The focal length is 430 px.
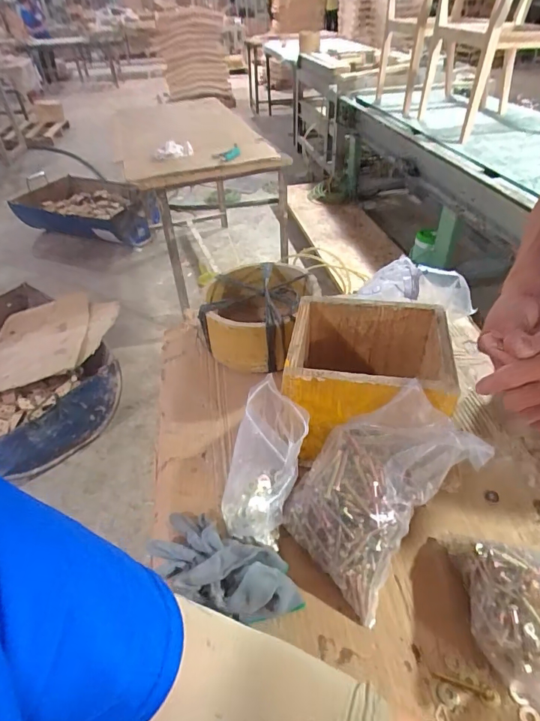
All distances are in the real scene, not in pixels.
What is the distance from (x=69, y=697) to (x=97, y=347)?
5.681 feet

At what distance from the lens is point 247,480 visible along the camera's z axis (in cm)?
58.0

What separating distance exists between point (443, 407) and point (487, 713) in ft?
0.98

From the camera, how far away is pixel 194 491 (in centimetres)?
60.5

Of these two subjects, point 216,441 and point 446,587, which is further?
point 216,441

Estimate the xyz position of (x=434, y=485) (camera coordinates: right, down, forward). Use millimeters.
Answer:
(203, 154, 524)

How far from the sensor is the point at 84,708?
8.03 inches

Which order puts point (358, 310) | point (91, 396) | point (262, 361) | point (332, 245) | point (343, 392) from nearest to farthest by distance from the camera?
1. point (343, 392)
2. point (358, 310)
3. point (262, 361)
4. point (91, 396)
5. point (332, 245)

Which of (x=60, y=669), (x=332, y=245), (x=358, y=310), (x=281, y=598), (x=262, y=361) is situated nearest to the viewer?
(x=60, y=669)

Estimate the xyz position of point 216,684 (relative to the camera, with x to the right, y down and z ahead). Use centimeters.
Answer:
(-3.4, 20.7, 27.2)

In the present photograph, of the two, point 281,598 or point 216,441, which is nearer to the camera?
point 281,598

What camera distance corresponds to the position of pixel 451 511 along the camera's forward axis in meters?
0.57

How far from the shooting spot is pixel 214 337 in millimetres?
778

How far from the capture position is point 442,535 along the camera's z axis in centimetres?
54.8

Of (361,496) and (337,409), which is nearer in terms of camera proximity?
(361,496)

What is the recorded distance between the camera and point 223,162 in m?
1.72

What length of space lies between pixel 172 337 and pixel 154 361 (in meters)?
1.34

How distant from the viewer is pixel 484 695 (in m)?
0.42

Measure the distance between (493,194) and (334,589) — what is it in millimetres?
2013

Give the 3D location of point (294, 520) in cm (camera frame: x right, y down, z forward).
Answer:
(3.0, 19.6, 52.5)

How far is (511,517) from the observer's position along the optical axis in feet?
1.85

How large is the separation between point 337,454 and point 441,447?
0.401 feet

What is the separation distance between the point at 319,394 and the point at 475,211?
2023 millimetres
